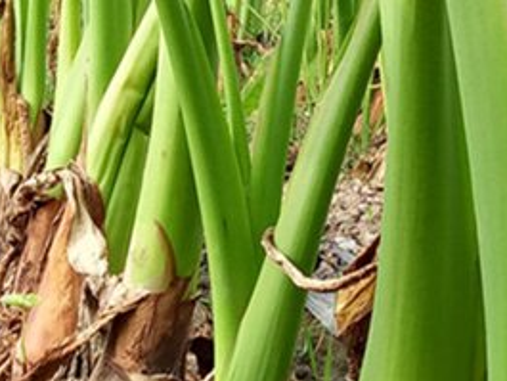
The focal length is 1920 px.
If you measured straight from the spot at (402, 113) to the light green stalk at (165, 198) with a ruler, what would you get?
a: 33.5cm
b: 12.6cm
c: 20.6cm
a
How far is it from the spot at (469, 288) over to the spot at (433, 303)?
2.4cm
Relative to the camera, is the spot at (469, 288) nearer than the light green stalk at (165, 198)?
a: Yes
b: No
a
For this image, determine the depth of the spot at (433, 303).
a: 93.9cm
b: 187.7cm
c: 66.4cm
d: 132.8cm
a
